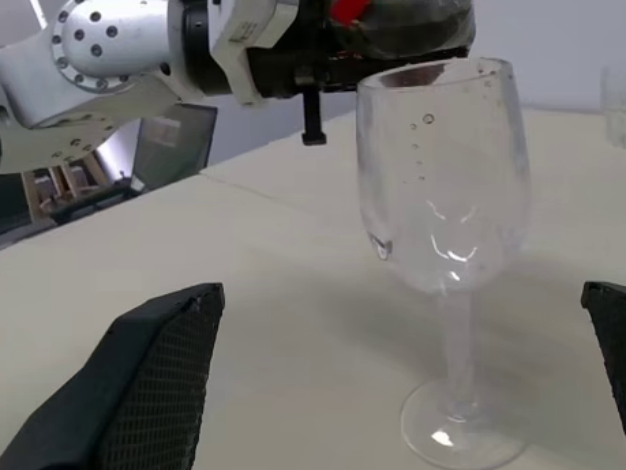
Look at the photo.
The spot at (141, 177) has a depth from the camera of 1.252m.
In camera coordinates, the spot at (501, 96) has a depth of 0.198m.
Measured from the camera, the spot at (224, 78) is 0.281m away.
